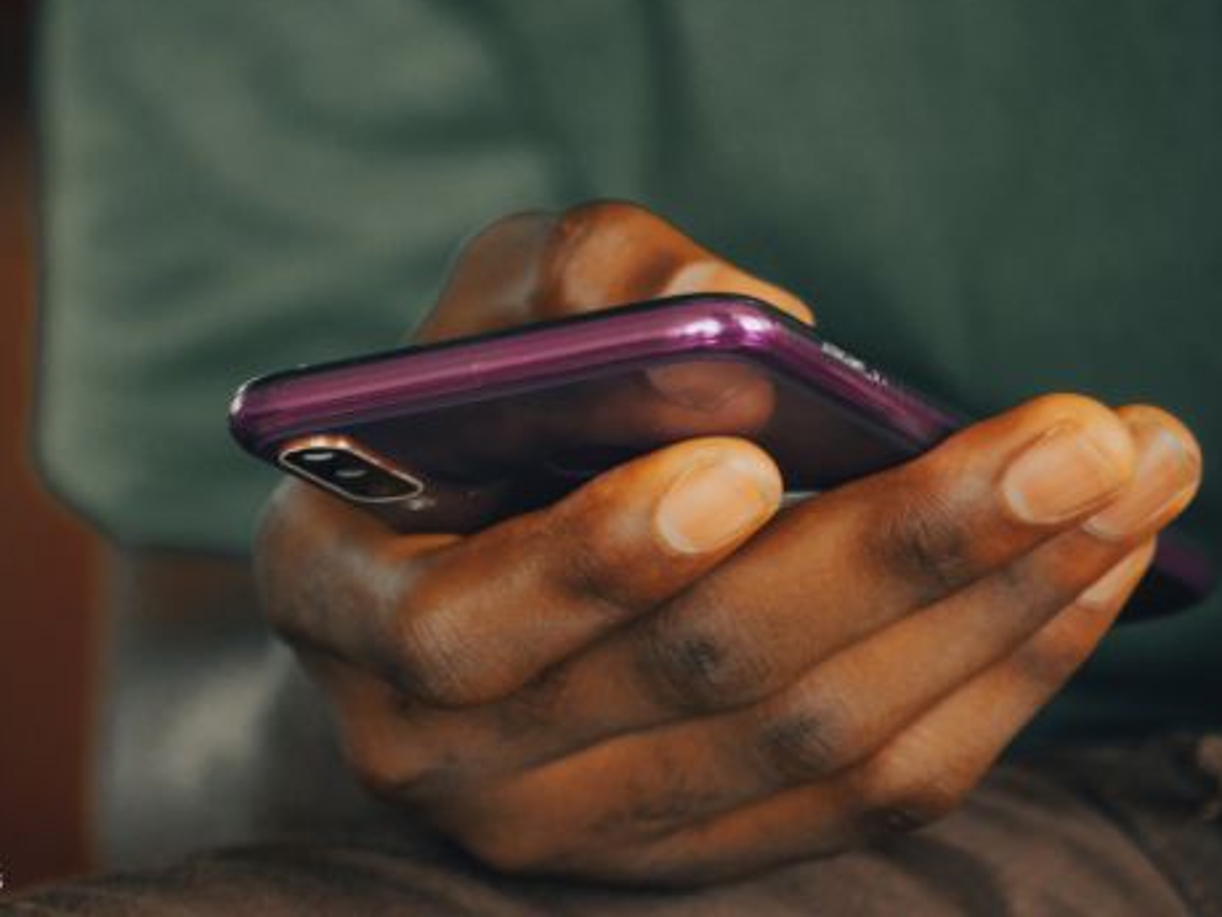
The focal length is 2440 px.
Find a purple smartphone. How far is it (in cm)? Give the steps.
Location: (599, 415)
Edges: (232, 407), (1204, 567)
Size in the image = sqrt((1204 - 232)^2 + (567 - 407)^2) = 985 px
True size ≈ 14.0 cm
Distance = focal length * true size / size in the image = 2440 * 14.0 / 985 = 34.7 cm
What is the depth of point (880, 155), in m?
0.50
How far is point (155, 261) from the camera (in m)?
0.51
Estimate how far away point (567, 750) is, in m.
0.39
